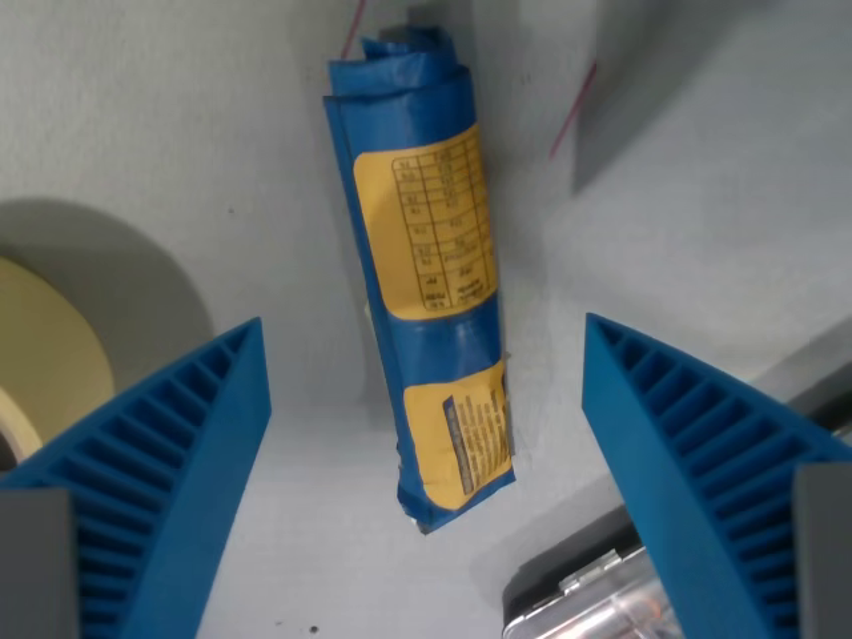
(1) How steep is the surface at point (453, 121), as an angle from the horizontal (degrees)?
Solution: 27
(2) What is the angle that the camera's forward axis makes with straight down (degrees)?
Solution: 26
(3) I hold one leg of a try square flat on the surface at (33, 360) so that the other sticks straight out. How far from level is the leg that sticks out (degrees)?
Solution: 2
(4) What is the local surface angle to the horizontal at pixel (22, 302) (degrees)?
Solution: 89
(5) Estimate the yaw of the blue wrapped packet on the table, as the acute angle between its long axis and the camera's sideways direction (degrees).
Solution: 82
